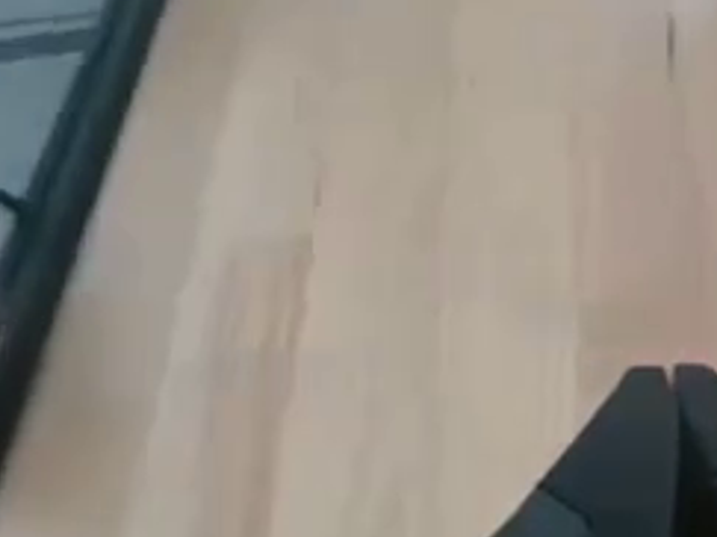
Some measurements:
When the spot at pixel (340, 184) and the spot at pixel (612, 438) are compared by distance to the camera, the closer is the spot at pixel (612, 438).
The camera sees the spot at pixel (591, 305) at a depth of 11.8 inches.
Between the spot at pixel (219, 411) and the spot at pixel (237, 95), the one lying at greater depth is the spot at pixel (237, 95).
